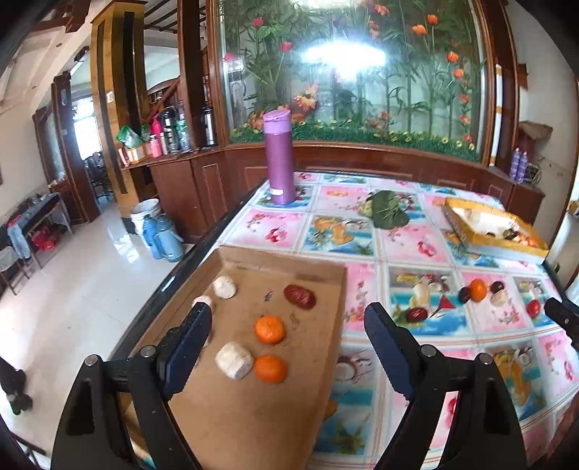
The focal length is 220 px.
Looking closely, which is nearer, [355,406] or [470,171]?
[355,406]

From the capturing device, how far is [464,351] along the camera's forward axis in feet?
0.63

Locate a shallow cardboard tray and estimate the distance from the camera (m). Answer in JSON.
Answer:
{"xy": [253, 416], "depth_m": 0.167}

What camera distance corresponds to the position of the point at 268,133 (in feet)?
1.44

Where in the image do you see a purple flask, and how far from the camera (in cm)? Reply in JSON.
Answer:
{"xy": [279, 159], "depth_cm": 47.0}

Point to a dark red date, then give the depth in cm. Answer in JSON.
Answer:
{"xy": [416, 315], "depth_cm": 23.8}

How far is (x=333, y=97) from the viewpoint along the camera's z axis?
43.34 inches

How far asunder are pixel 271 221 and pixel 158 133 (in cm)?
159.7

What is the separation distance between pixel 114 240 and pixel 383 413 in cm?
267.6

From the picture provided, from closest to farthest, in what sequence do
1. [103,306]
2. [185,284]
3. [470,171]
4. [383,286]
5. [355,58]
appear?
[185,284] → [383,286] → [355,58] → [470,171] → [103,306]

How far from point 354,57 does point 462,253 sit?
1.24 meters

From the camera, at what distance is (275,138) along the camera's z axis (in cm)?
44.0

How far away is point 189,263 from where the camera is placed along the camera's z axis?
36.8cm

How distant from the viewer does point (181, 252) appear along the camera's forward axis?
1.58m

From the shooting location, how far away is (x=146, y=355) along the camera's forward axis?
6.3 cm

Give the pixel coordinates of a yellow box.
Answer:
(496, 231)

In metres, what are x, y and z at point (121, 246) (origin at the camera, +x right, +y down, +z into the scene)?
(-1.699, 0.026, 1.799)

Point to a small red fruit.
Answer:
[533,308]

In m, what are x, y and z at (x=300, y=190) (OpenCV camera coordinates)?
(0.033, -0.142, 0.587)

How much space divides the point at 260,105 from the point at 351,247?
1251mm

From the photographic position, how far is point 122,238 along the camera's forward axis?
1915 millimetres

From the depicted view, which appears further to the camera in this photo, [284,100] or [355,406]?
[284,100]
